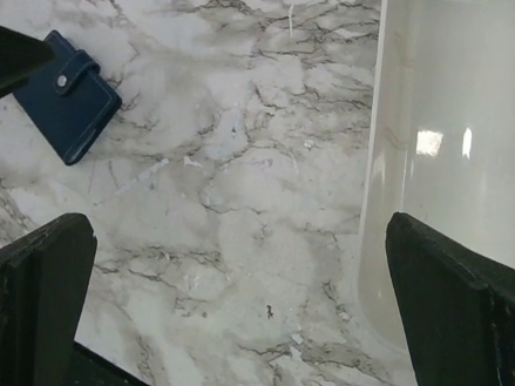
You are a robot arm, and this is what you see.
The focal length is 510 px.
One statement says the wallet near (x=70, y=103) is right of the image centre; another says it is left. Which should be accepted, the second or the first?
Answer: the second
Relative to the wallet, is the camera's pointing error a rightward one?
Answer: yes
